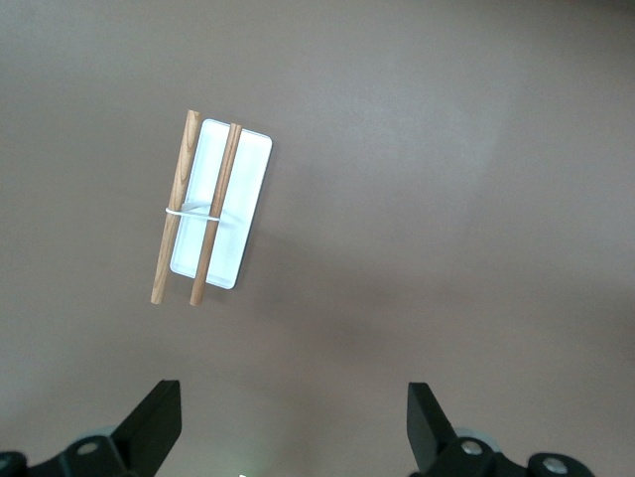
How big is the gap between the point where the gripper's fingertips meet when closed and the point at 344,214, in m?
0.43

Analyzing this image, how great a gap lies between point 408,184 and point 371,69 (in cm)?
17.0

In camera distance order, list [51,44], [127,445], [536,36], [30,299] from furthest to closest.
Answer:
[30,299], [51,44], [536,36], [127,445]

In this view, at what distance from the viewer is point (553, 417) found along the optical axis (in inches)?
23.77

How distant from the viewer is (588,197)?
54.4 cm

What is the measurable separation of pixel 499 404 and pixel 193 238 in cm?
54.8

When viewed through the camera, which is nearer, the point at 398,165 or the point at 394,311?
the point at 398,165

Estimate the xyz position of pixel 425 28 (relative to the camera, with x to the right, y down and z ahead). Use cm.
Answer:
(14.3, -29.4, 52.3)

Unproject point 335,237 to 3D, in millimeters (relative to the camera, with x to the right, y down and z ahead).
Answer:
(23, -9, 582)

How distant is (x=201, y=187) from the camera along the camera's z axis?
578 millimetres

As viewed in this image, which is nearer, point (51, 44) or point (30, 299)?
point (51, 44)

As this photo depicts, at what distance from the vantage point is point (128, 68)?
1.845 ft

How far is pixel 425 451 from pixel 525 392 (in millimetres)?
580

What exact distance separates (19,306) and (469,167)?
0.76 m

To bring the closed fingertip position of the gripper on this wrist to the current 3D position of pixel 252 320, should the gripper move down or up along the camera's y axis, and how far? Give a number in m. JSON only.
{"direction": "down", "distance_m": 0.062}

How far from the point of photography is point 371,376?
61.5cm

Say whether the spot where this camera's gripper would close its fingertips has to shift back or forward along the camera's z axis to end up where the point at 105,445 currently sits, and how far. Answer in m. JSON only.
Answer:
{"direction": "back", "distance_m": 0.060}

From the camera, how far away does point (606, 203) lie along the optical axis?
54.3 cm

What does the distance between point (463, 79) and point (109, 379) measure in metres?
0.73

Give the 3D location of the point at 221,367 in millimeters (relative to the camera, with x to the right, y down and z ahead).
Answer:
(-163, 205, 633)

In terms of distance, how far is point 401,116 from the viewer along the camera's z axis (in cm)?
54.5

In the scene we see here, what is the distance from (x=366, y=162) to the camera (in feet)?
1.84

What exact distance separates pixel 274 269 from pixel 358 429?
0.30m

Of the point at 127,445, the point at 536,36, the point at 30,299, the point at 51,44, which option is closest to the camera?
the point at 127,445

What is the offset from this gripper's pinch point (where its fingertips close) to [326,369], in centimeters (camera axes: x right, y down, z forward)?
(2.1, 14.1, 45.5)

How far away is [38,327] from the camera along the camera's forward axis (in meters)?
0.65

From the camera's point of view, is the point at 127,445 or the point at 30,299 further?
the point at 30,299
